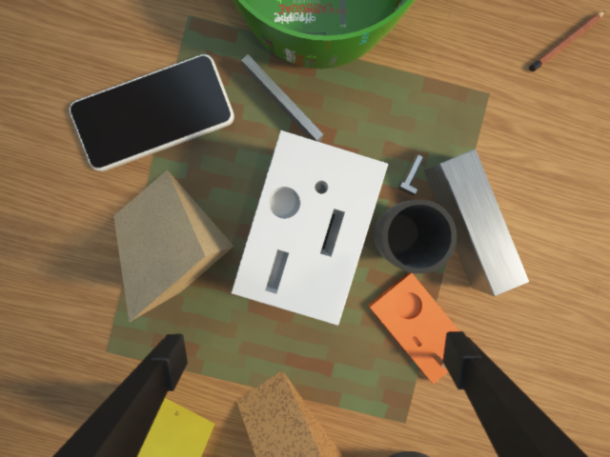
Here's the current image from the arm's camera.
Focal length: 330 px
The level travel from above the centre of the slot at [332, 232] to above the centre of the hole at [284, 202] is 0.044 metres.
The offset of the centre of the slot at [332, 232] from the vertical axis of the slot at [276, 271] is 0.053 metres.
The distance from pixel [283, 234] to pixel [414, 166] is 0.156 metres.
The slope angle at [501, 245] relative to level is 0 deg.
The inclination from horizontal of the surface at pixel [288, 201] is 0 deg.
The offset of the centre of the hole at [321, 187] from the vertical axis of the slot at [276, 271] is 0.074 metres.
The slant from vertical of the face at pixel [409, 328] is 90 deg.
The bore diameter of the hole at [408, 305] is 0.027 metres.
